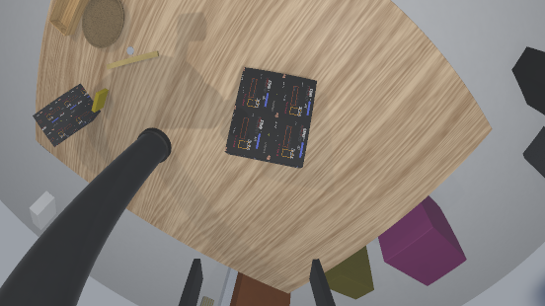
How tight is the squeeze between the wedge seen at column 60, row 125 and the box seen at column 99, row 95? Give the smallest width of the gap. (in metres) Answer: Around 0.014 m
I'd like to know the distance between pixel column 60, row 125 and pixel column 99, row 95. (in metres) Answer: Around 0.125 m
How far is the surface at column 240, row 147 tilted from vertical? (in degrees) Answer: Around 54°
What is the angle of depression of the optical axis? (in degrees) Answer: Around 61°
